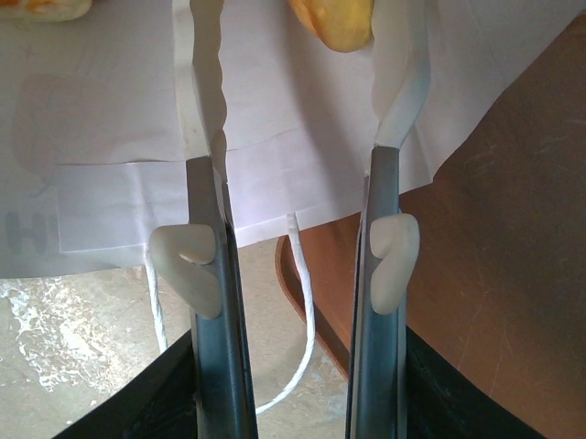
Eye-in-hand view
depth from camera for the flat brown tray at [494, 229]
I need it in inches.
about 8.4 inches
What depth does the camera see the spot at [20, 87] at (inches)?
about 7.8 inches
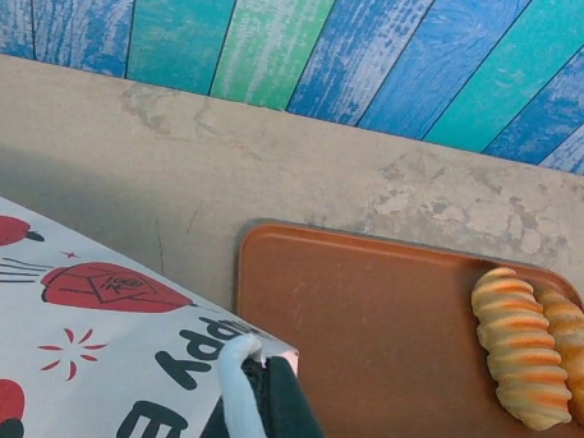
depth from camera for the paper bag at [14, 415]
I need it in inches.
about 5.3 inches
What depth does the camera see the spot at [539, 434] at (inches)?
about 17.9 inches
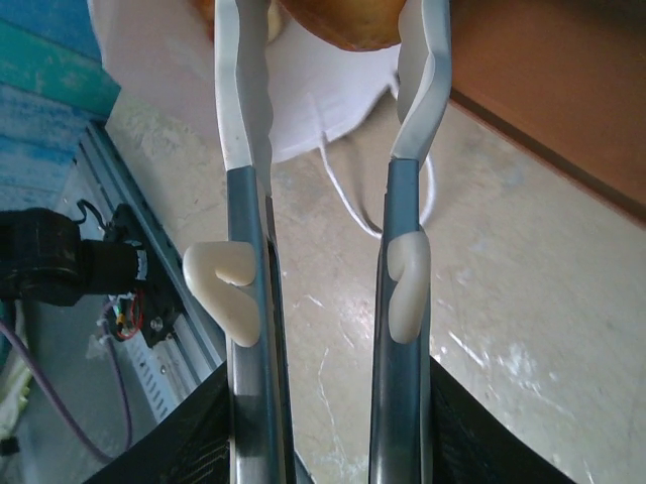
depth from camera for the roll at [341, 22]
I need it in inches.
about 5.0 inches
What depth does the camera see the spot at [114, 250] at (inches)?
about 17.2 inches
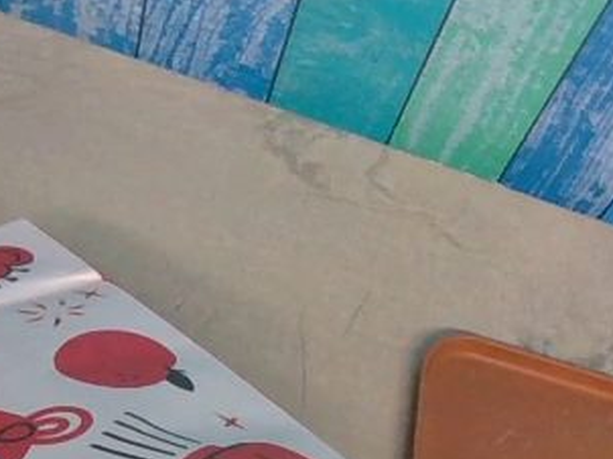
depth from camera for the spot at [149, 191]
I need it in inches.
about 19.6 inches
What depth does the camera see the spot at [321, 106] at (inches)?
about 23.8 inches
